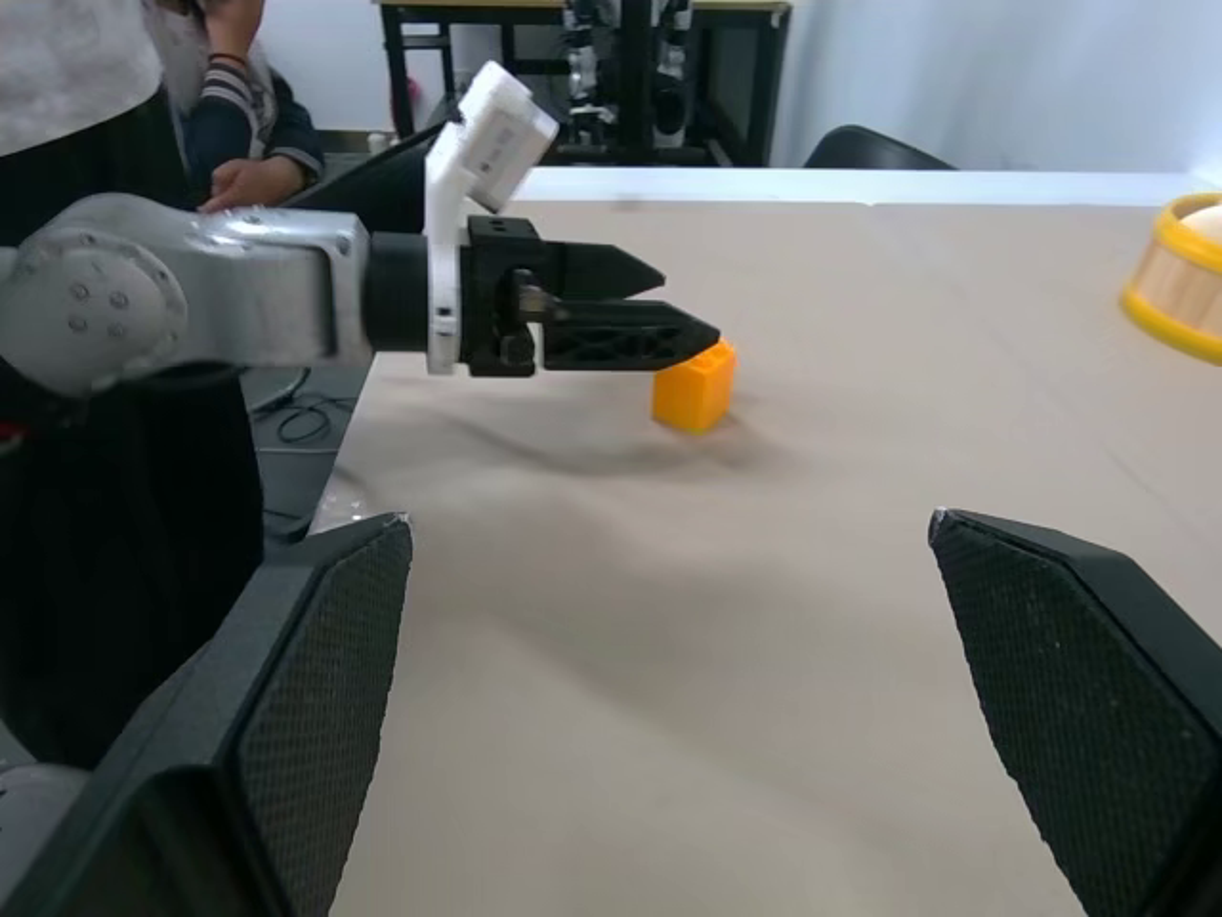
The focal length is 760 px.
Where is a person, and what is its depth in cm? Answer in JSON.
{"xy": [113, 77], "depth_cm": 49.9}
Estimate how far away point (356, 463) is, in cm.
35.1
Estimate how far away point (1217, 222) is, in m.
0.475
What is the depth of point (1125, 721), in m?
0.066
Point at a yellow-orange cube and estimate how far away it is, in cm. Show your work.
Position in the image: (695, 386)
Edge pixels: (653, 417), (734, 374)
Apparent span = sqrt((734 - 653)**2 + (417 - 374)**2) = 92 px
Real span ~ 4.5 cm
Depth = focal length * real span / apparent span = 760 * 4.5 / 92 = 37.2 cm
